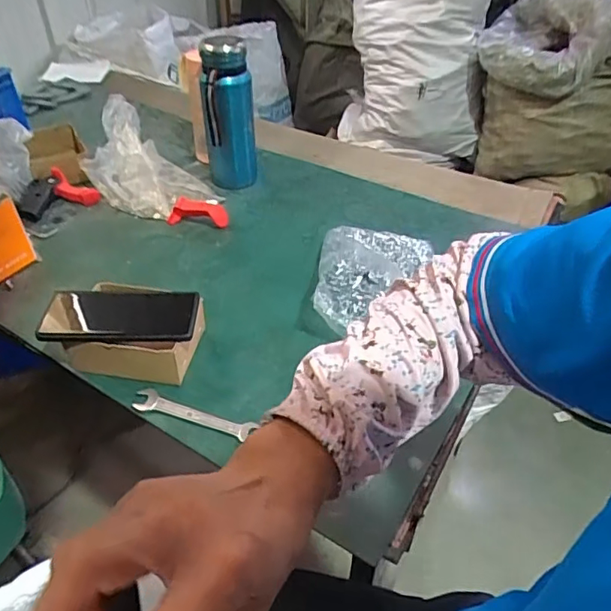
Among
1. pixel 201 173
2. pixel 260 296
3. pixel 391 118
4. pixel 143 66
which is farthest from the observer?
pixel 391 118

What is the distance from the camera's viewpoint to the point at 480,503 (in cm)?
131.5

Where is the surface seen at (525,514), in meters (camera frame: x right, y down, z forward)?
(0.544, 0.516, 1.308)

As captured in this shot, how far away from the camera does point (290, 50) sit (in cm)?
162.0

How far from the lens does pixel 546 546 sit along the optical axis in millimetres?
1260

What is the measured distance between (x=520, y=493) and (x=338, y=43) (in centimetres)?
126.4

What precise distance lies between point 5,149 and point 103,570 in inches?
25.53

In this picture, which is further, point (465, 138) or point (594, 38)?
point (465, 138)

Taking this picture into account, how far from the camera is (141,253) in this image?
71.4 centimetres

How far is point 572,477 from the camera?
53.52 inches

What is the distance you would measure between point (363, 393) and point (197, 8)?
1526 mm

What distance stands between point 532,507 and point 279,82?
1316 millimetres

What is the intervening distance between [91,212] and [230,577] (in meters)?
0.662

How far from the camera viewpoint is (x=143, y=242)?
2.404 feet

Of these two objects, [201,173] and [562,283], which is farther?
[201,173]

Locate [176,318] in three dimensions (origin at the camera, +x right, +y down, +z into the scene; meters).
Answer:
(-0.134, 0.014, 0.550)

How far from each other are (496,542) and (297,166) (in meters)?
0.994

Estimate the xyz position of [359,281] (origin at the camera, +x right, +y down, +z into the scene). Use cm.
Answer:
(7.2, -3.2, 70.5)

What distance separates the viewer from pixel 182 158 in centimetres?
88.4

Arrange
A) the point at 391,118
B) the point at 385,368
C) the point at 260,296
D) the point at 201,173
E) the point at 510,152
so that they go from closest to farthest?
the point at 385,368 → the point at 260,296 → the point at 201,173 → the point at 510,152 → the point at 391,118

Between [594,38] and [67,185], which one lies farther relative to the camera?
[594,38]

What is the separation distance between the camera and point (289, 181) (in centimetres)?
91.9

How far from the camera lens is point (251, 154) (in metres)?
0.861
